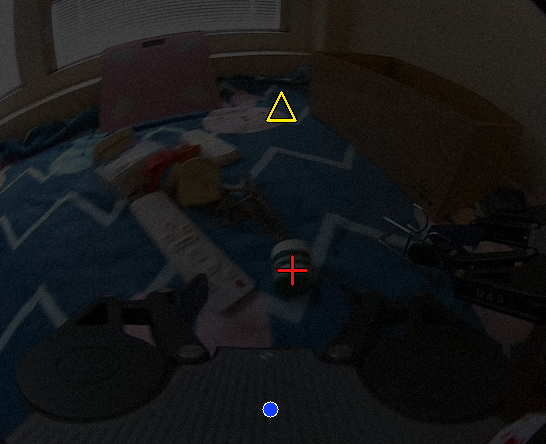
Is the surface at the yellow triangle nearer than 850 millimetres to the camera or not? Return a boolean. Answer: true
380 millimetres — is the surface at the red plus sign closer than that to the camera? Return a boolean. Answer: true
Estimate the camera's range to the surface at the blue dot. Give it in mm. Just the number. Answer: 42
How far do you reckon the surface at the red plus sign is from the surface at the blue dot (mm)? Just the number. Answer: 134
